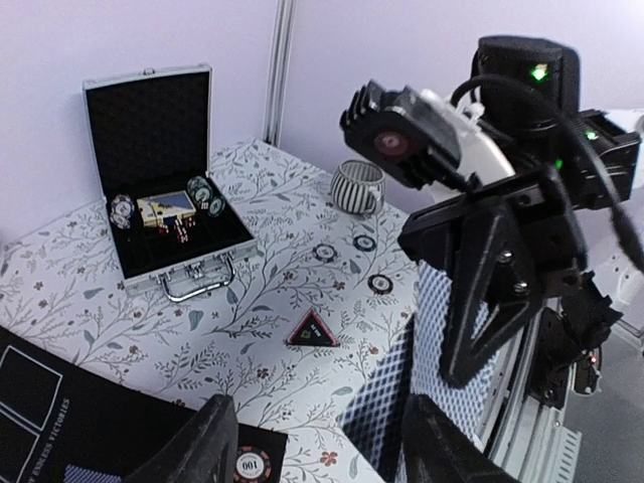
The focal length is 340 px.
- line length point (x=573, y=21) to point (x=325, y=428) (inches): 27
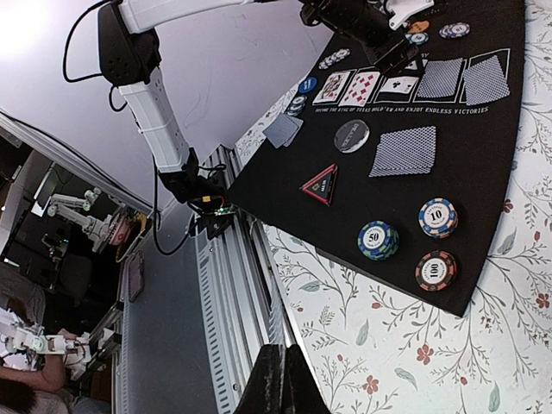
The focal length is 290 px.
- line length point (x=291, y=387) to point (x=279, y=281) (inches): 14
